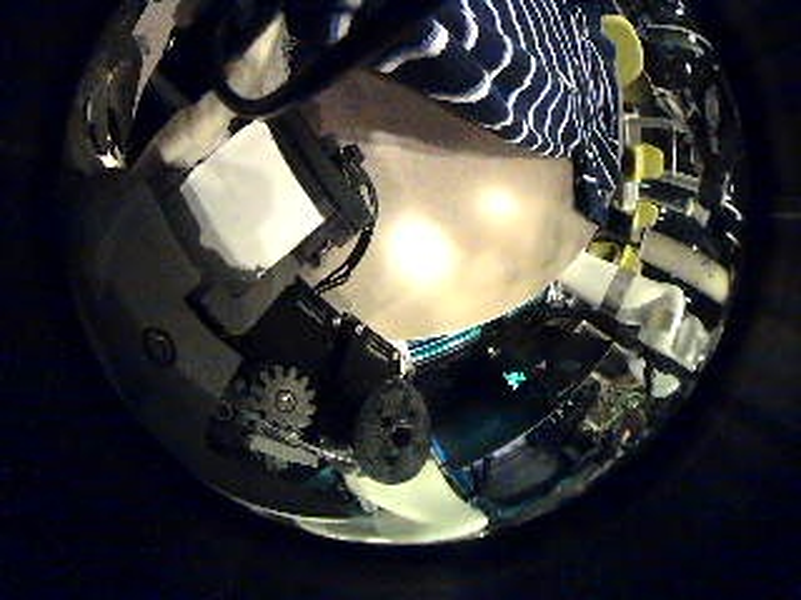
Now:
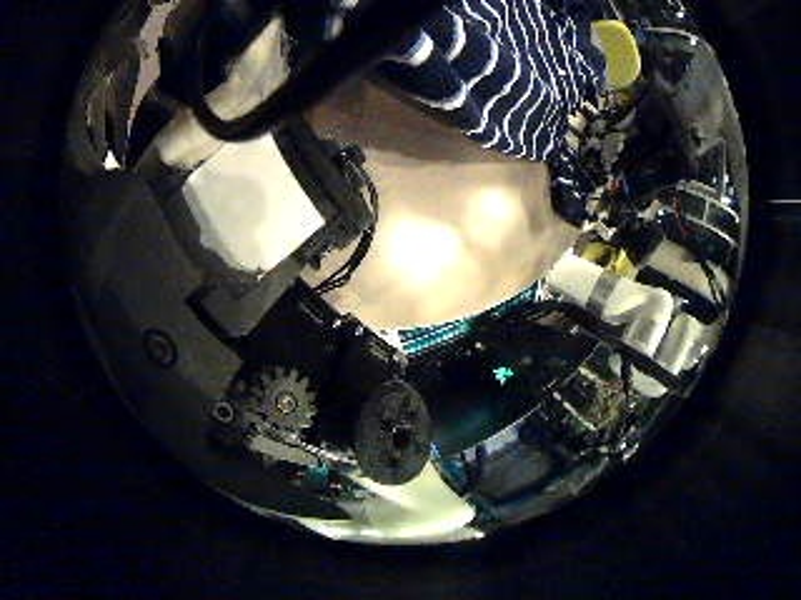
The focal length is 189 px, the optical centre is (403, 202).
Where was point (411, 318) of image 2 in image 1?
[418, 323]
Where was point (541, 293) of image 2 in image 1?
[554, 294]
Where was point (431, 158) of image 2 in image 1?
[448, 147]
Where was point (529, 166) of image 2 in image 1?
[551, 163]
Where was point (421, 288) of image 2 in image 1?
[435, 295]
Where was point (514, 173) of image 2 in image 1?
[535, 171]
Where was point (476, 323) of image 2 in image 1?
[487, 328]
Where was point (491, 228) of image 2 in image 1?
[511, 227]
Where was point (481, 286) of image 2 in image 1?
[494, 288]
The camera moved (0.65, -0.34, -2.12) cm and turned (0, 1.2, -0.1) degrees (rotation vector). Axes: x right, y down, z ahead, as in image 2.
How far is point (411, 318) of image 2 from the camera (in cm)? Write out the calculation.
In image 1: (418, 323)
Lens distortion: too large to triangulate
Estimated depth ≈ 18.4 cm
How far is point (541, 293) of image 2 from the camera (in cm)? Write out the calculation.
In image 1: (554, 294)
Lens distortion: too large to triangulate
Estimated depth ≈ 35.9 cm
